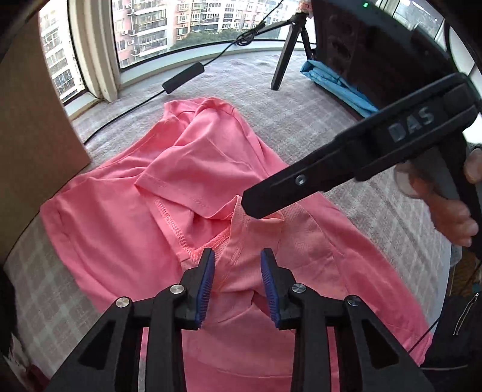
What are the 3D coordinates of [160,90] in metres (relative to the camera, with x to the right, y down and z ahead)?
(-0.130, -0.191, 0.251)

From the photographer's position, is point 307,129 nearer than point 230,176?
No

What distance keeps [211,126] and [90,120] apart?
0.222 m

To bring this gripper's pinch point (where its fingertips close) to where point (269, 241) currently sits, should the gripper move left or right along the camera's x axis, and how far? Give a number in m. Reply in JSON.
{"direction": "right", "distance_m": 0.024}

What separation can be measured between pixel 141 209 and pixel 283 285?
0.138 m

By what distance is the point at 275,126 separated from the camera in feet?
0.802

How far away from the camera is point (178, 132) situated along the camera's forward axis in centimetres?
19.8

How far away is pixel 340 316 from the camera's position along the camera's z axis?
0.199 feet

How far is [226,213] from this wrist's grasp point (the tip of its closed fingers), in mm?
34

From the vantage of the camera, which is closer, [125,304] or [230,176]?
[125,304]

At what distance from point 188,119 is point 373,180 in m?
0.288

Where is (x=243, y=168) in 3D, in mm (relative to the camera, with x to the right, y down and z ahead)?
(6, -34, 173)

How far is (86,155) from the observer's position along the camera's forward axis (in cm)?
17.3

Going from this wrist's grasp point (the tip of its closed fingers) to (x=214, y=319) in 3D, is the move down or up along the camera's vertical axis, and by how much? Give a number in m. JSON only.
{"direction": "down", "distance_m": 0.056}

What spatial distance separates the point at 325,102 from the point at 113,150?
1.246 ft

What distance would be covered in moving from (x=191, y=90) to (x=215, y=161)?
0.598ft

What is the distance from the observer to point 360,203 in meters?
0.213

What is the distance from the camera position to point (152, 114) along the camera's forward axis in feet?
0.740

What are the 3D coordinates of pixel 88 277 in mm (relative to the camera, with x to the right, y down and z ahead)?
(-141, 69, 123)

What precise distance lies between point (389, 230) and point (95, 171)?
39.9 centimetres

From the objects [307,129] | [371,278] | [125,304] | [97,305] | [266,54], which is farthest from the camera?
[266,54]

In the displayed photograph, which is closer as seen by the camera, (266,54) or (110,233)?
(110,233)

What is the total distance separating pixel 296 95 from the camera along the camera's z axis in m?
0.293

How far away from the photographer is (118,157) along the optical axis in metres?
0.184

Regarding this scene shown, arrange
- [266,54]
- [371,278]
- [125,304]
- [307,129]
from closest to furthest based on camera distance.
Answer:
[125,304] < [371,278] < [307,129] < [266,54]

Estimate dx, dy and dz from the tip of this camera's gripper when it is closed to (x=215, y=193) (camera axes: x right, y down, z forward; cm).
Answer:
(-1.9, -4.4, 3.1)

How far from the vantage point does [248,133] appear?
8.04 inches
